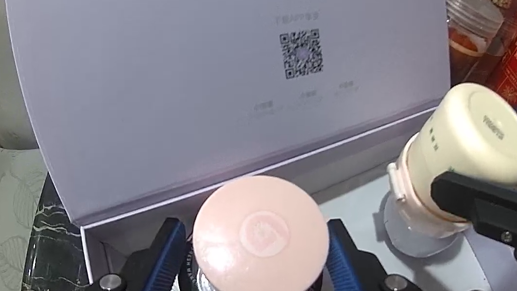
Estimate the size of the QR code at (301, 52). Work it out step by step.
Actual size ≈ 1.8 cm
Opposite edges: (299, 31), (305, 75)
Apparent size = √((305 - 299)² + (75 - 31)²) = 44 px
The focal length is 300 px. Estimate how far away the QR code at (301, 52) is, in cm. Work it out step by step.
Distance = focal length · actual size / apparent size = 300 · 1.8 / 44 = 12.3 cm
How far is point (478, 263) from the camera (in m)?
0.158
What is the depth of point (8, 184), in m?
0.442
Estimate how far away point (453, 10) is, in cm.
14.2
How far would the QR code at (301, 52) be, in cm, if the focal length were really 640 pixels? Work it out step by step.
Distance = focal length · actual size / apparent size = 640 · 1.8 / 44 = 26.2 cm
